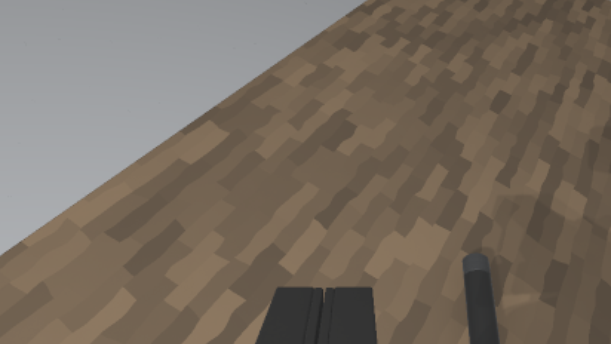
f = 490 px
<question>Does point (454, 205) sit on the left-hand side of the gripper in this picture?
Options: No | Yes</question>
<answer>No</answer>
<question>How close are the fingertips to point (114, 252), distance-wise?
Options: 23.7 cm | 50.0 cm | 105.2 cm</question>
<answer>23.7 cm</answer>
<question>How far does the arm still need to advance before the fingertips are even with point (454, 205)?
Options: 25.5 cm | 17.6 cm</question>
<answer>25.5 cm</answer>
